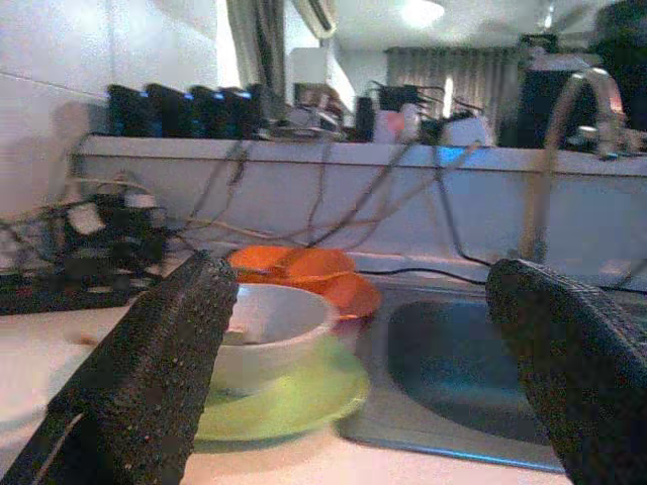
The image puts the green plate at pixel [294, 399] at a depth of 338 millimetres.
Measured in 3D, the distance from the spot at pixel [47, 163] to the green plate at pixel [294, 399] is 721 millimetres.
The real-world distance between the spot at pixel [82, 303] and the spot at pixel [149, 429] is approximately 570 millimetres.
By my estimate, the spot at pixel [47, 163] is 770 millimetres from the camera.
